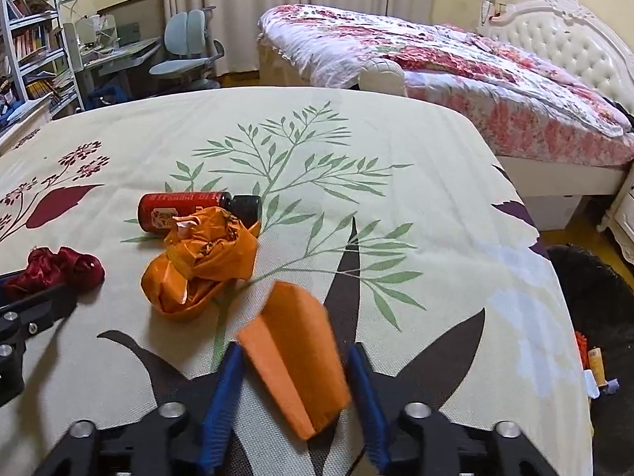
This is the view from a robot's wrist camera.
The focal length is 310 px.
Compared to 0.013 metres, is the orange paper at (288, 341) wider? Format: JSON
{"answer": true}
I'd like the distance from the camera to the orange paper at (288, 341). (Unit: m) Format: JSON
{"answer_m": 0.114}
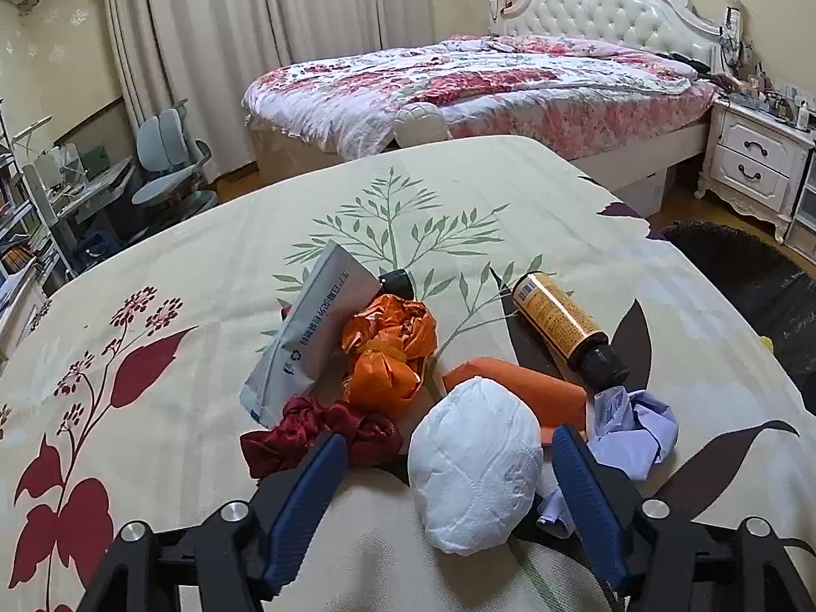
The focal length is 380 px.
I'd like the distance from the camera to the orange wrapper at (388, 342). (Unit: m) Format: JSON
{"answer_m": 0.151}
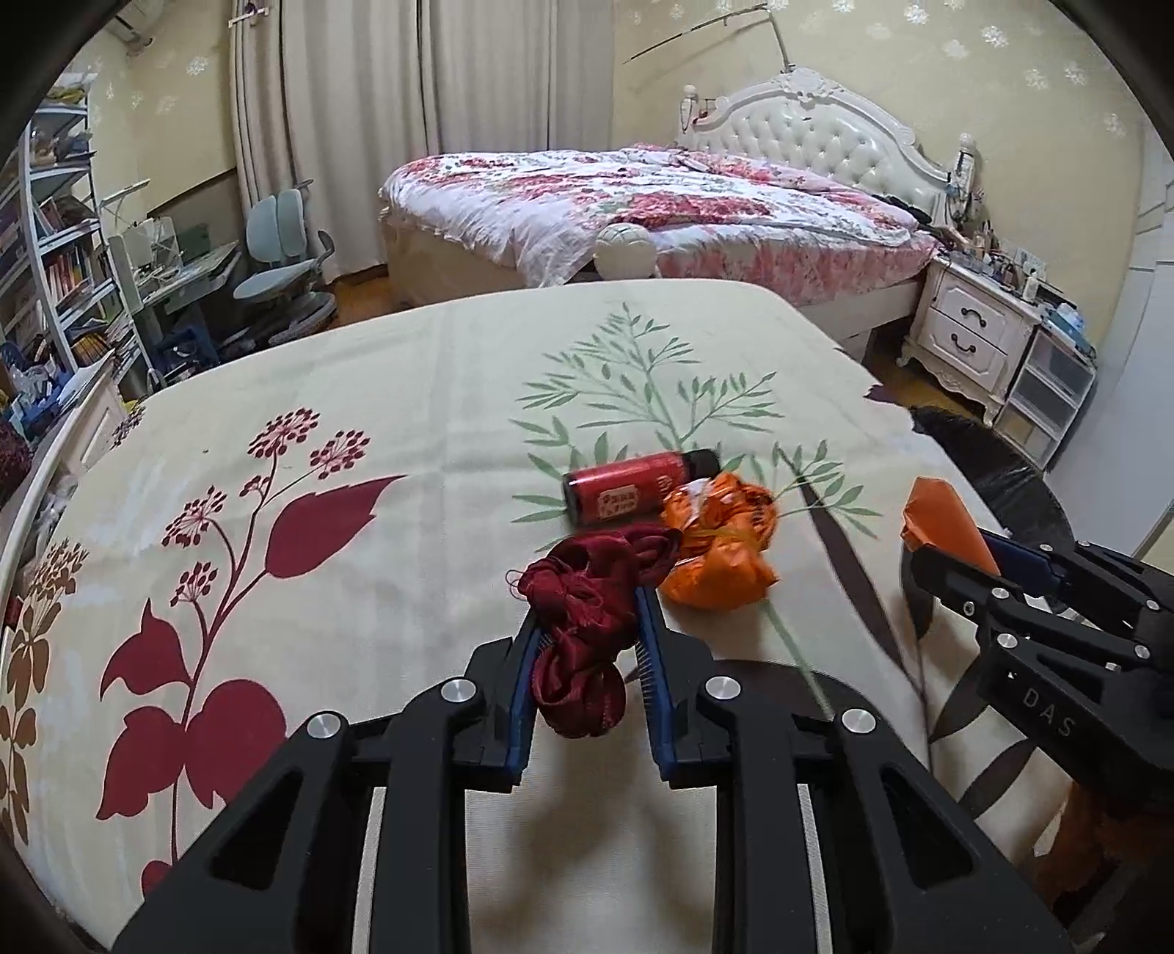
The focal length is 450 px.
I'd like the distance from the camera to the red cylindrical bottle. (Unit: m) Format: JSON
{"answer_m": 0.188}
